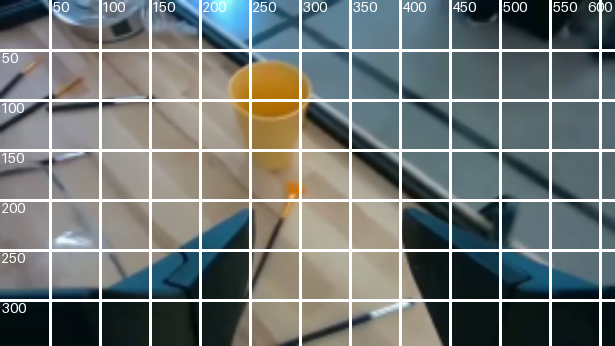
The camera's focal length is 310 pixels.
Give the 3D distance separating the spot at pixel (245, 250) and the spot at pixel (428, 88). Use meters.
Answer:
about 1.803m
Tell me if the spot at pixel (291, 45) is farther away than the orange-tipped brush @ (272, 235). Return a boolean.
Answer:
true
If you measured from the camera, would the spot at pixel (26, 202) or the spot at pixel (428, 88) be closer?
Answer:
the spot at pixel (26, 202)
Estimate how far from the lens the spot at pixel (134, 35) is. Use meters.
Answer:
about 0.493m
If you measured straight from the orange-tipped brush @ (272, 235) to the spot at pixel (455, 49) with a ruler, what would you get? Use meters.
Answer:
about 2.011m
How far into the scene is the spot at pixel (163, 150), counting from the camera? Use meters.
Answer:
about 0.383m
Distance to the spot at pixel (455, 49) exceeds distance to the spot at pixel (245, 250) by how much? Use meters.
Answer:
about 1.815m
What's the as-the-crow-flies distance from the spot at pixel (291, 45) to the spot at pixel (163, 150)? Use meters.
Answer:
about 1.572m
